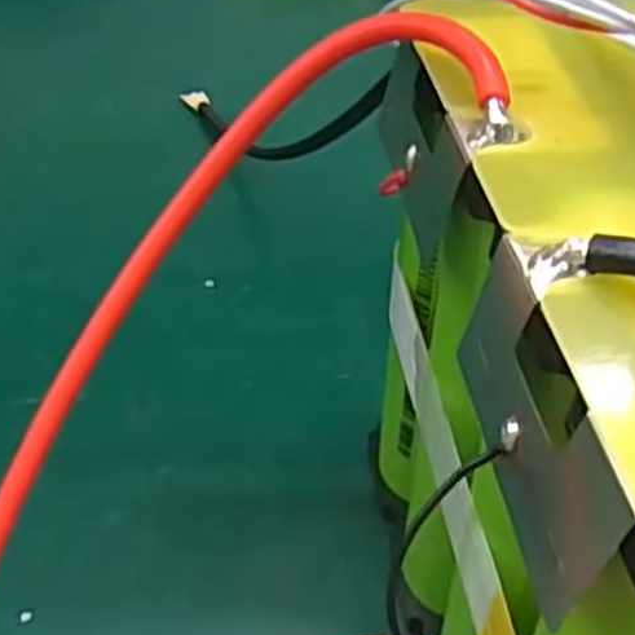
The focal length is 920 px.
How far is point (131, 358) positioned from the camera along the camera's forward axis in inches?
12.21

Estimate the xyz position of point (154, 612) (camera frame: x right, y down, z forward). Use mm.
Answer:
(-44, 80, 255)

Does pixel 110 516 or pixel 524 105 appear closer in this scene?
pixel 524 105

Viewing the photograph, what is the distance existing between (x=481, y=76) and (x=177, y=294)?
199 millimetres

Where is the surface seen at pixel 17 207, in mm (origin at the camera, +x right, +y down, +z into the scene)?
(-121, -45, 378)

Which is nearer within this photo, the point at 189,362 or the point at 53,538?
the point at 53,538

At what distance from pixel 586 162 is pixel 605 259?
31 mm

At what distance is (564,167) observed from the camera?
0.475 ft

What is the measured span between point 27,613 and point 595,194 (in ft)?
0.60

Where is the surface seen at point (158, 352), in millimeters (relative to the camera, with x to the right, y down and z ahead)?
(-53, 12, 313)

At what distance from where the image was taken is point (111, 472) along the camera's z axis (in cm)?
27.6

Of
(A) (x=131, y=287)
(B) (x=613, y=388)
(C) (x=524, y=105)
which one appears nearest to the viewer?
(B) (x=613, y=388)

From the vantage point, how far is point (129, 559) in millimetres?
261

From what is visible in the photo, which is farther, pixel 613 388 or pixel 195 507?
pixel 195 507

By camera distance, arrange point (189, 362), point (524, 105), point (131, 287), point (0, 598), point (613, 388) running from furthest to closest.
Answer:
point (189, 362) > point (0, 598) > point (131, 287) > point (524, 105) > point (613, 388)

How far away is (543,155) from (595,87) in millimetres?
26

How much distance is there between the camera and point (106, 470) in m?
0.28

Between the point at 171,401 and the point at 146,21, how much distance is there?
0.29 meters

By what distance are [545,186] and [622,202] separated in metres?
0.01

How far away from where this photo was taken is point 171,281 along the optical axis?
0.34 meters

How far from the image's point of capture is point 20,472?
197 mm

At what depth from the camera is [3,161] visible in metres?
0.40

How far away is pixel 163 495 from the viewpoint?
275 millimetres
